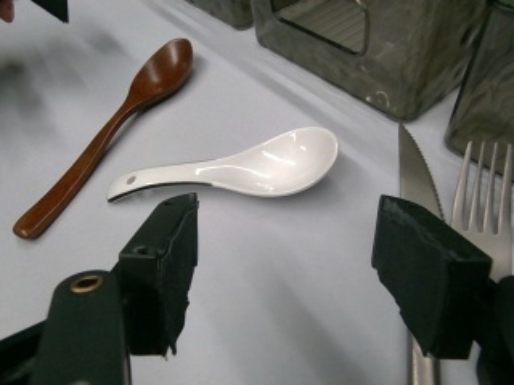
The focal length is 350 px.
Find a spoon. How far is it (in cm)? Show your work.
Pixel: (161, 76)
Edges: (15, 231), (190, 45)
Apparent size = √((190 - 15)² + (231 - 45)²) = 255 px
Physical size ≈ 17.5 cm
Distance = focal length × physical size / apparent size = 350 × 17.5 / 255 = 24.0 cm
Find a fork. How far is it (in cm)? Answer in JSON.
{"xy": [487, 230], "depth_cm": 15.3}
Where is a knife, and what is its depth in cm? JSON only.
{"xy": [416, 188], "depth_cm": 17.4}
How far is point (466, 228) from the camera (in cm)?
15.7
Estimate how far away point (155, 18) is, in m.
0.349
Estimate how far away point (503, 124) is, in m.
0.154
